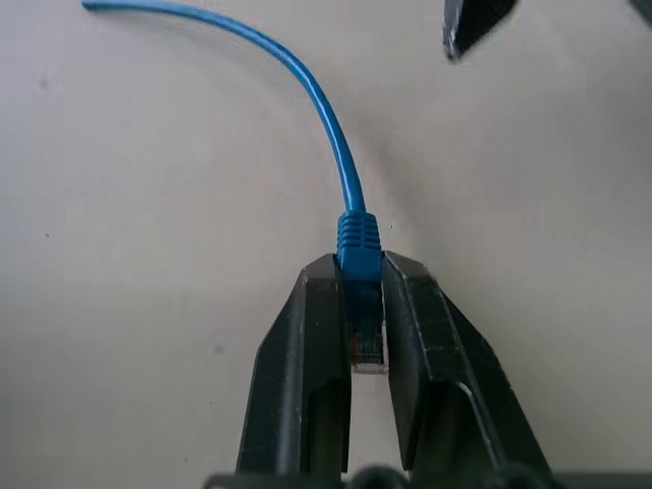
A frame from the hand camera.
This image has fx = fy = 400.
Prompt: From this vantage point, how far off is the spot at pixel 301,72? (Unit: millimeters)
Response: 125 millimeters

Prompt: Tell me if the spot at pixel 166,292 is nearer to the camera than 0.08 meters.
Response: nope

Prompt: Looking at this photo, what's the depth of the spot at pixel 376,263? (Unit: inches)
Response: 3.6 inches

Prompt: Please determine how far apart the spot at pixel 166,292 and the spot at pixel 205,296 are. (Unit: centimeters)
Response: 1.1 centimeters

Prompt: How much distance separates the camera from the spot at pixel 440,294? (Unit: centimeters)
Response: 7.4 centimeters

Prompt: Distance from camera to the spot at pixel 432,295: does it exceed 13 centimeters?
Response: nope

